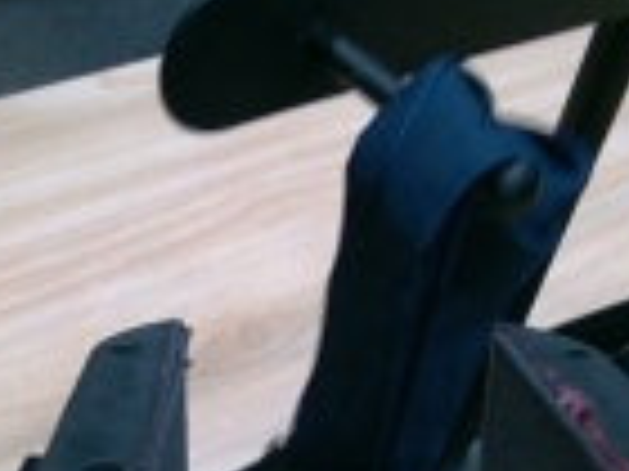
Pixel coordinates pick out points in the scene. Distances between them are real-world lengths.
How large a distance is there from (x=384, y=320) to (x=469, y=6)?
59 millimetres

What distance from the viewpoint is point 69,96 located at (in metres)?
0.451

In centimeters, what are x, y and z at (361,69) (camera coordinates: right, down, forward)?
(0.6, -2.2, 13.7)

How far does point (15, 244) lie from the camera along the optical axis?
376mm

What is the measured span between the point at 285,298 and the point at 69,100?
15.3 centimetres

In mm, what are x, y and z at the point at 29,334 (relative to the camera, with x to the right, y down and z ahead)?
(-103, 35, 342)

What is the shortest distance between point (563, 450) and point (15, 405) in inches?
10.51

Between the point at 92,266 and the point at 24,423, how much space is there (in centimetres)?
7.8

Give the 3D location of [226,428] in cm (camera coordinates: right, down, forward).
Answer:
(-3.0, 6.5, 32.3)

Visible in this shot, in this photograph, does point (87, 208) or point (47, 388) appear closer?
point (47, 388)

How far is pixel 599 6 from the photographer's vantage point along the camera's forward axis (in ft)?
0.605

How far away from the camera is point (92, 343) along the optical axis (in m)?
0.343

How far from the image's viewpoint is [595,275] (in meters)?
0.404

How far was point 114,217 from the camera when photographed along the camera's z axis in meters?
0.395

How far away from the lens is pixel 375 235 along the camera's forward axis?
0.130 m

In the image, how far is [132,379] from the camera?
0.295 ft

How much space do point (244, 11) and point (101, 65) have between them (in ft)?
5.093

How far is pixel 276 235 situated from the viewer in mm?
398

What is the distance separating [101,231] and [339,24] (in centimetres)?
26.0
